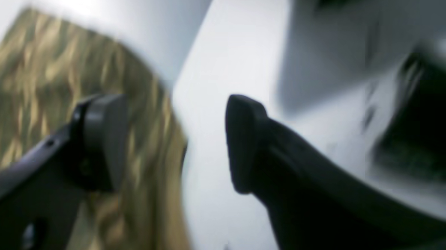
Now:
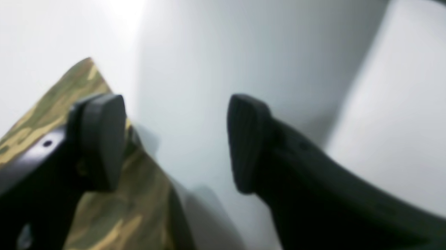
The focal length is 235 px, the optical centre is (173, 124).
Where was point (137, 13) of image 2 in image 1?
[77, 15]
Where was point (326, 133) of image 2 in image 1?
[180, 62]
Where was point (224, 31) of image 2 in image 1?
[130, 19]
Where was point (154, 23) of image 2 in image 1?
[88, 20]
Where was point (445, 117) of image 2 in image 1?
[230, 43]
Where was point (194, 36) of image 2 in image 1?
[113, 24]
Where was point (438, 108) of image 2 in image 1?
[228, 40]
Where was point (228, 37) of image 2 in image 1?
[133, 22]
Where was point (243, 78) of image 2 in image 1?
[141, 43]
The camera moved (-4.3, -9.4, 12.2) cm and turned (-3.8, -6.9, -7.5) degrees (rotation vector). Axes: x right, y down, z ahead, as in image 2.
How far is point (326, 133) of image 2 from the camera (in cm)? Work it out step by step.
Same point in image 1: (180, 62)
Lens distortion: small
With the camera's turn undone = (180, 62) rotated by (3.8, 6.9, 7.5) degrees = (218, 47)
Parallax in x = 218 - 326 = -108 px
Pixels from centre = 218 - 173 = 45 px
Depth = (focal length · move right - pixels from centre · move ahead) / parallax = (235 · (-4.3) - 45 · 12.2) / (-108) = (-1010.5 - 549) / (-108) = -1559.5 / (-108) = 14.4 cm
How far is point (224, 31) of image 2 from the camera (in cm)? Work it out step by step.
Same point in image 1: (130, 19)
Lens distortion: small
With the camera's turn undone = (130, 19) rotated by (3.8, 6.9, 7.5) degrees = (173, -2)
Parallax in x = 173 - 224 = -51 px
Pixels from centre = 173 - 173 = 0 px
Depth = (focal length · move right - pixels from centre · move ahead) / parallax = (235 · (-4.3) - 0 · 12.2) / (-51) = (-1010.5 - 0) / (-51) = -1010.5 / (-51) = 19.8 cm
